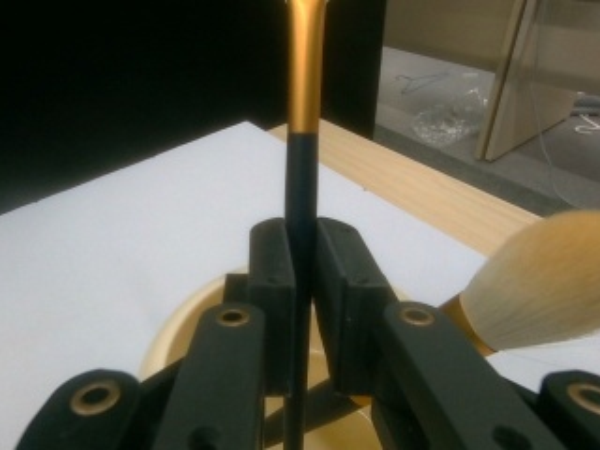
Quick one: the spot at pixel 186,235 nearer the lens than the spot at pixel 368,377?

no

Any idea how far the black handle near 300,188 is from the spot at pixel 518,242? Roughly is fine.

0.05 m

Quick sanity check: the black handle near 300,188 more than 0.05 m out from the camera?

yes

